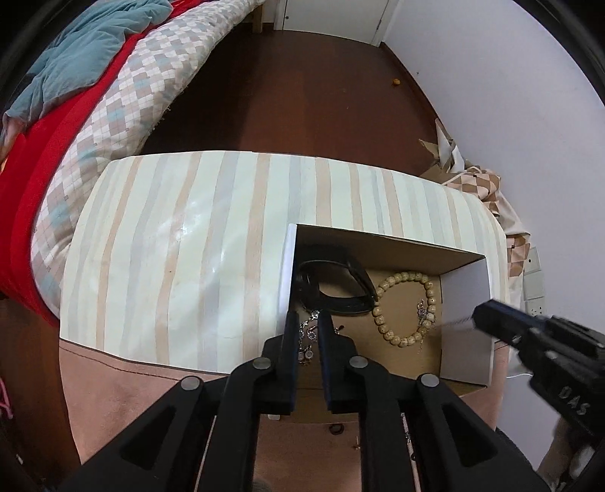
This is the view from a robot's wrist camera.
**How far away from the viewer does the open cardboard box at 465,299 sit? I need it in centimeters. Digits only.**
18.0

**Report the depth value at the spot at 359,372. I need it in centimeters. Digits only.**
7.2

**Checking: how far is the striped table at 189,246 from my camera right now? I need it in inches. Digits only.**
7.6

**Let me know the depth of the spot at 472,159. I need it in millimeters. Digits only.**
769

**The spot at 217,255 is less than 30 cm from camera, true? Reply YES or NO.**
YES

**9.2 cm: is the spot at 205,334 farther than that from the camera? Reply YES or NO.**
YES

